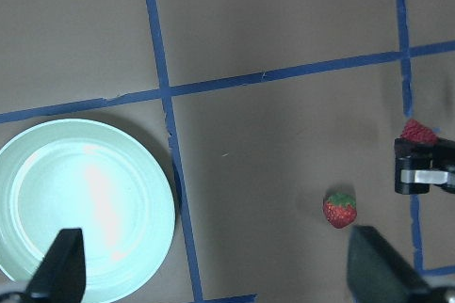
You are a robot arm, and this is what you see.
How distant is the strawberry seen at x=338, y=205 from the gripper fingertips in centimeters?
31.3 centimetres
Distance from the jaw tips to the plate seen at x=70, y=172 along the approach axis in centimeters?
28.6 centimetres
The plate seen at x=70, y=172 right of the gripper?
no
